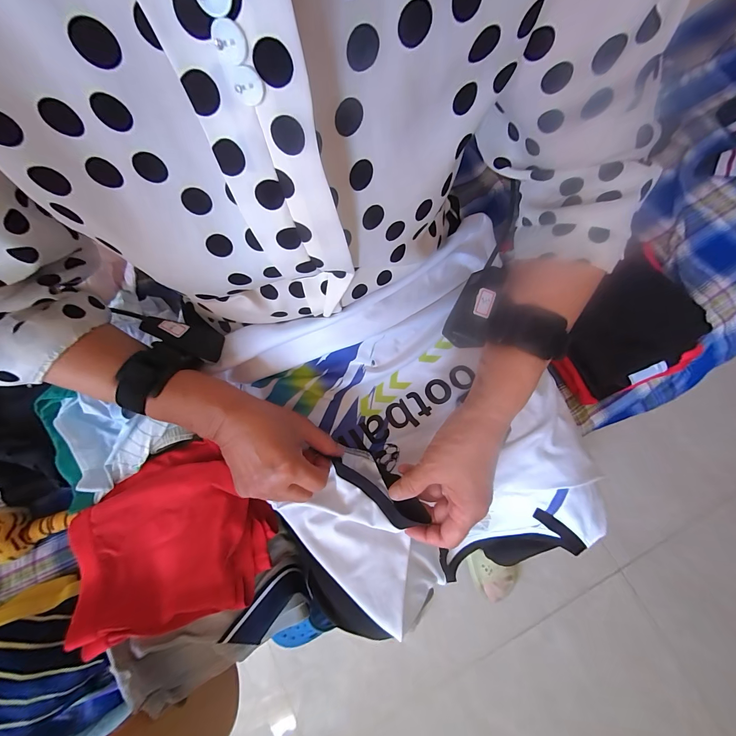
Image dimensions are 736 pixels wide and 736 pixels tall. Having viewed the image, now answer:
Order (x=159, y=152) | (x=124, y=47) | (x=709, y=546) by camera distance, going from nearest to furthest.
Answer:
(x=124, y=47) < (x=159, y=152) < (x=709, y=546)

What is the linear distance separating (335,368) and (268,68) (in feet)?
0.83

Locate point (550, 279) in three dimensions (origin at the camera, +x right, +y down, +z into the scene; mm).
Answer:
(147, -71, 251)

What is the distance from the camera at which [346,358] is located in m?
0.33

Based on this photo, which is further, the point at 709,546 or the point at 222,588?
the point at 709,546

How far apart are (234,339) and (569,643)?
0.96 m

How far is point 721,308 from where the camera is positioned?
48.8 cm

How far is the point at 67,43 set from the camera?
12.0cm

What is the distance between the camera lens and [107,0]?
0.369 feet

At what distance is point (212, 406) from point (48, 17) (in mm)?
231

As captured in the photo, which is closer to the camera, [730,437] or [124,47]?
[124,47]

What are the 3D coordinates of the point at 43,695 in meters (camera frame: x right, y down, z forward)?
(-0.346, 0.349, 0.331)

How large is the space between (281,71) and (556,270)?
227mm

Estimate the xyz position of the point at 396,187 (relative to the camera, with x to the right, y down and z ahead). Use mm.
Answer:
(18, -113, 195)

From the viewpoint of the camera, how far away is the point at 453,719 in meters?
0.68

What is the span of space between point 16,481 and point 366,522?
49.5cm

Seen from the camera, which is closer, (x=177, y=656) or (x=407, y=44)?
(x=407, y=44)

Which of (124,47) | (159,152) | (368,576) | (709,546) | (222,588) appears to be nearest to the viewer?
(124,47)

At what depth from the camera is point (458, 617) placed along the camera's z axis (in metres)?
0.74

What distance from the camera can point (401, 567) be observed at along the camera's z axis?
1.041 feet

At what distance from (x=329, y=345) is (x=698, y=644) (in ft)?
3.52

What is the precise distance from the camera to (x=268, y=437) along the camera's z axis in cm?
28.2

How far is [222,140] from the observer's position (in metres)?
0.14
